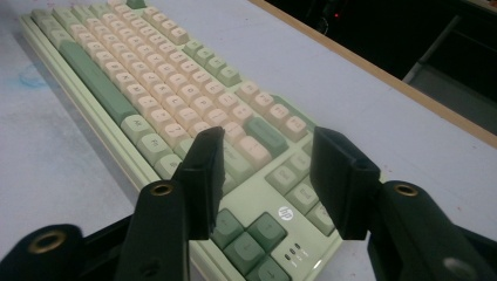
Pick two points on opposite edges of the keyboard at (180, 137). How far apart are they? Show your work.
True size ≈ 13.6 cm
Endpoints: (129, 177), (254, 81)
Apparent size = √((254 − 129)² + (177 − 81)²) = 158 px
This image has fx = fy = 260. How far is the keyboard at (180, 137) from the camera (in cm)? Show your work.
Distance from the camera = focal length × true size ÷ apparent size = 260 × 13.6 ÷ 158 = 22.4 cm
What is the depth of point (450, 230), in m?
0.053
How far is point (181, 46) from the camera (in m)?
0.278
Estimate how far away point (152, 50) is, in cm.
25.4
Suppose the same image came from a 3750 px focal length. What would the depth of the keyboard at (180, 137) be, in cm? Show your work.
Distance from the camera = focal length × true size ÷ apparent size = 3750 × 13.6 ÷ 158 = 322.8 cm
